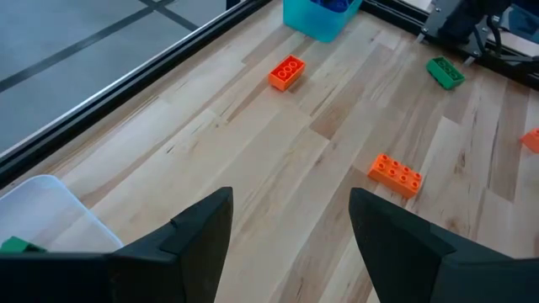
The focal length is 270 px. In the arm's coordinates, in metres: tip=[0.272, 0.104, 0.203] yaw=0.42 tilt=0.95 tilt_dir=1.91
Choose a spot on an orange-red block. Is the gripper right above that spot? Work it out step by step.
Orange-red block: at (390, 172)
Spot straight below the gripper: (258, 286)
Gap right in the picture ≈ 0.170 m
Gap up in the picture ≈ 0.136 m
Picture right, in the arm's axes = (cos(yaw), sin(yaw)) = (cos(0.42), sin(0.42)) = (0.913, 0.408)
Picture up, in the arm's axes = (-sin(yaw), cos(yaw)) = (-0.408, 0.913)
Move = gap right · picture right + gap up · picture up = 0.170 · (0.913, 0.408) + 0.136 · (-0.408, 0.913) = (0.100, 0.194) m
Goal = tip + move = (0.272, 0.104) + (0.100, 0.194) = (0.372, 0.298) m
Distance to move = √(0.100² + 0.194²) = 0.218 m
Lined up (within 0.02 m)? 0.218 ≥ 0.02, so no
